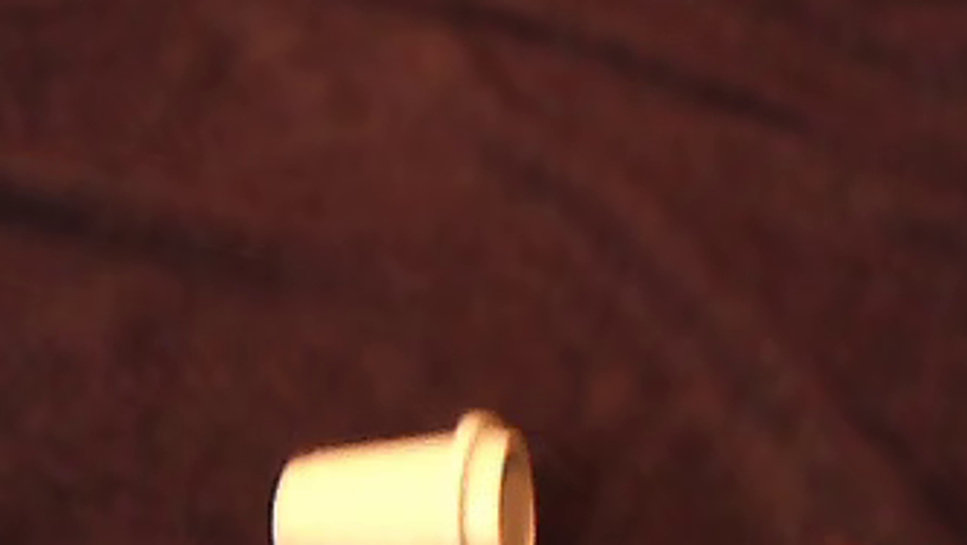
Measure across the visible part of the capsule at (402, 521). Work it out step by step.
Actual size ≈ 4.9 cm
Endpoints: (269, 521), (534, 521)
Size in pixels = 534 − 269 = 265 px
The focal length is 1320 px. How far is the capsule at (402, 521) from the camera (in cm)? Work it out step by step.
Depth = focal length × actual size ÷ size in pixels = 1320 × 4.9 ÷ 265 = 24.4 cm
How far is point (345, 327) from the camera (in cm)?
31.1
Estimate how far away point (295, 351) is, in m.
0.305
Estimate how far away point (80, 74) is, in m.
0.415
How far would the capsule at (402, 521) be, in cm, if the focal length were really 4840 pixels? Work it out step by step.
Depth = focal length × actual size ÷ size in pixels = 4840 × 4.9 ÷ 265 = 89.5 cm
